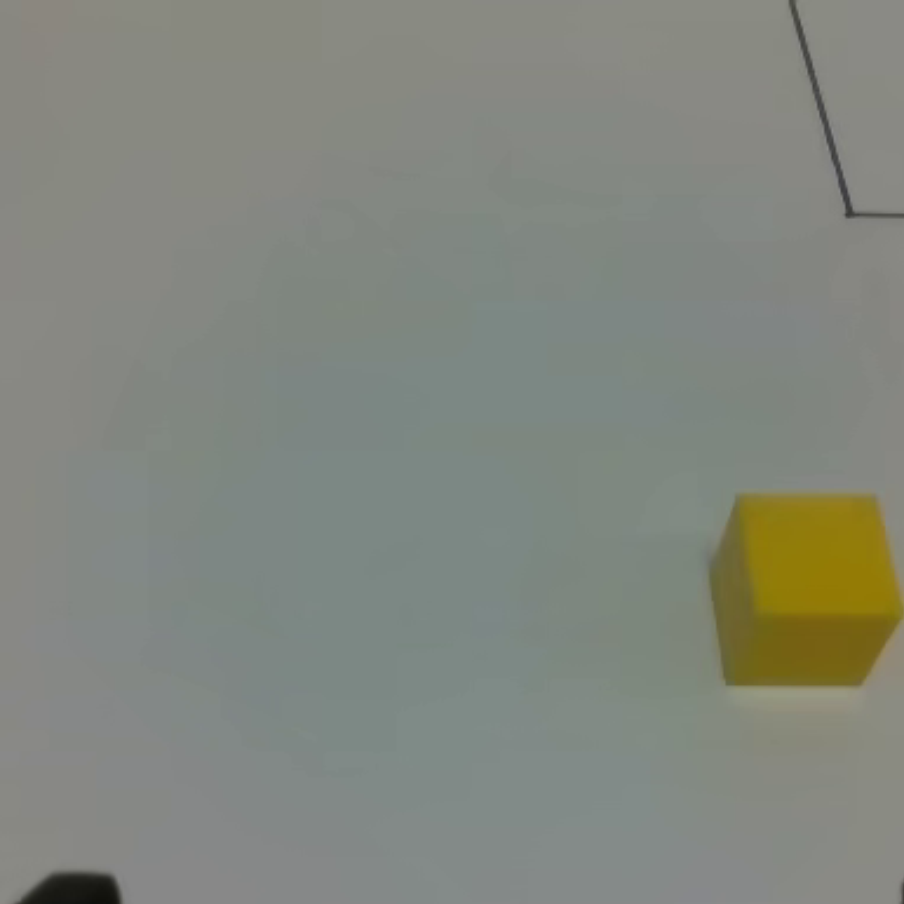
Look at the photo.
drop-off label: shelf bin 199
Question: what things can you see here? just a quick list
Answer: yellow cube, thin dark lines, pale surface, black gripper tip

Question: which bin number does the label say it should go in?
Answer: bin 199

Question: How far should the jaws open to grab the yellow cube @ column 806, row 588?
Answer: Approximately 5.2 cm.

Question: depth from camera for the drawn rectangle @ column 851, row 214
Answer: Estimated at 51.3 cm.

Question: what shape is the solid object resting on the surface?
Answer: a cube

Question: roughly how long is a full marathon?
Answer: about 42 km

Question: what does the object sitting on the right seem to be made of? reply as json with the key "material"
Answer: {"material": "plastic or painted wood"}

